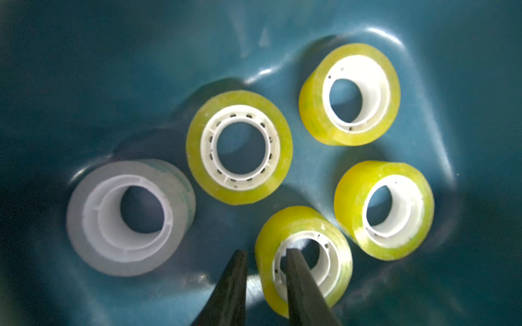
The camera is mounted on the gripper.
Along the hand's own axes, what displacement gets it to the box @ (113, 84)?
left by 2.6 inches, then up by 3.1 inches, then forward by 0.9 inches
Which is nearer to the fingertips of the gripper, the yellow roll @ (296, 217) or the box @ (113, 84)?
the yellow roll
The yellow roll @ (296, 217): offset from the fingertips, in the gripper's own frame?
right by 0.7 inches, then up by 0.8 inches, then forward by 0.3 inches
